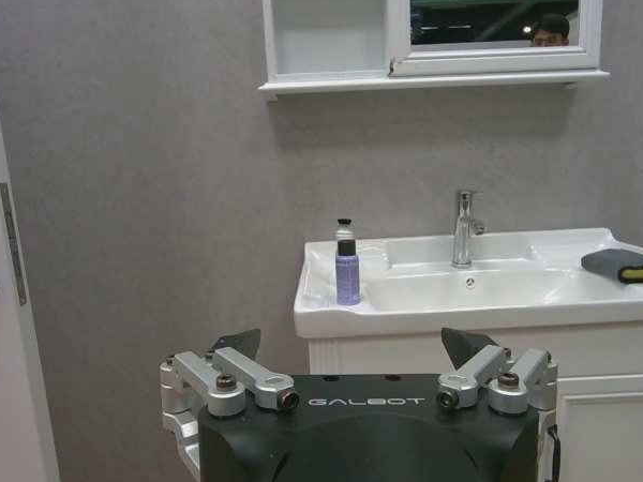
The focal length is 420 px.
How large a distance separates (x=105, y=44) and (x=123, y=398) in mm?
950

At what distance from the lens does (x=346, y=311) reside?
2.152 ft

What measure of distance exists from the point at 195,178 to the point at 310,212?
1.015 ft

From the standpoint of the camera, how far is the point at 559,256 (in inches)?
41.86

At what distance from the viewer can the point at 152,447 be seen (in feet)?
4.02

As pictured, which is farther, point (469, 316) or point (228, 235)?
point (228, 235)

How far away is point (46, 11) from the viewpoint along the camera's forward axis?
3.380 feet

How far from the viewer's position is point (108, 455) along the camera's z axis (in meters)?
1.23

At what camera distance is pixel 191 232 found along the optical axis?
1.12 meters

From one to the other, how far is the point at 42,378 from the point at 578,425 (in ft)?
2.83

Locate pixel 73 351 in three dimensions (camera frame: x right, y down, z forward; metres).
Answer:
(-0.689, 0.308, 1.173)

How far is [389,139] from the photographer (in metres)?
1.07

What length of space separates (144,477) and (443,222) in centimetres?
114.1

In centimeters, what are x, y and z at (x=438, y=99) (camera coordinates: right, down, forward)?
(29.9, -36.1, 105.8)

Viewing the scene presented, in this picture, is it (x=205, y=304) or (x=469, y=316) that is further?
(x=205, y=304)

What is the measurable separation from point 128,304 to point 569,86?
1295mm

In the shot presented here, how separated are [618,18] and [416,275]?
823mm

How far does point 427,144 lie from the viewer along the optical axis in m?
1.08

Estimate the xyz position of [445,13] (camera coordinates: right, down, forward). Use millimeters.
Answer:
(282, -519, 943)

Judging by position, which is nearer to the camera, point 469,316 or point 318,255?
point 469,316

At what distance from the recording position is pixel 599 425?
2.303 ft
